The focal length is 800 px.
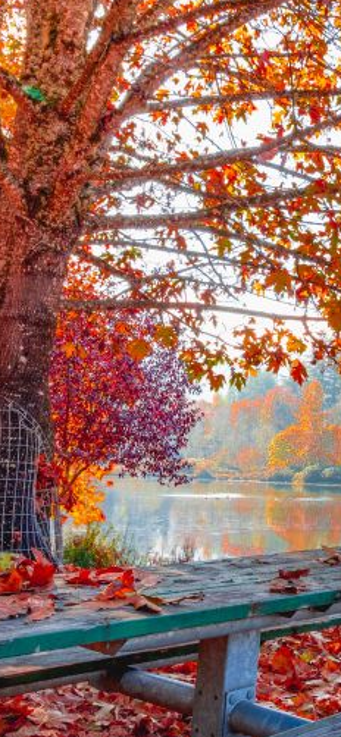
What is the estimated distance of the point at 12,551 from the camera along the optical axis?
5241mm

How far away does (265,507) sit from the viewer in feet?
139

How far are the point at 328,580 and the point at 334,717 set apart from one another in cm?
53

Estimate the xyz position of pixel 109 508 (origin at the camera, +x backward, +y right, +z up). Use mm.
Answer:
(-36886, -2831, -6505)

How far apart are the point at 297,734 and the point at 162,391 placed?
995 centimetres

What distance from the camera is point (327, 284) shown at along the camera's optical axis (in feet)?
22.8

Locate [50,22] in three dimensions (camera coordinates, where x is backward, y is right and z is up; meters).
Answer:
(-5.74, -0.87, 2.50)

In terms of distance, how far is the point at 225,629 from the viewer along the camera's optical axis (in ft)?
8.96

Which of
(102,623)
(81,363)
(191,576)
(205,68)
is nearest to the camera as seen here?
(102,623)

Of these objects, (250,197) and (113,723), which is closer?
(113,723)

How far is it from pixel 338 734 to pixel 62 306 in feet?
14.0

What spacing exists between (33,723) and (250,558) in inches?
52.2

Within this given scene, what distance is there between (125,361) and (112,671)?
322 inches

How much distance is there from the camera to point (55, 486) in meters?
5.82

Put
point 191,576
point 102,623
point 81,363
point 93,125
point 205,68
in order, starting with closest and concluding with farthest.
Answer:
point 102,623 < point 191,576 < point 93,125 < point 205,68 < point 81,363

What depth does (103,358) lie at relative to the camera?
11.3 m

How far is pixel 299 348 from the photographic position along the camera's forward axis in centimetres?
781

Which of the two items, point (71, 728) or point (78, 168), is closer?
point (71, 728)

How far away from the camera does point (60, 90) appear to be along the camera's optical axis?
222 inches

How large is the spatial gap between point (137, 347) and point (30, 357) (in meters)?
1.32

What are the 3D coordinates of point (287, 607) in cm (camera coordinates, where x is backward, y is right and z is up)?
(-264, 38, -78)

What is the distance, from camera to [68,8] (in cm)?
573

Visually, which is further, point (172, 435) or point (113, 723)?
point (172, 435)
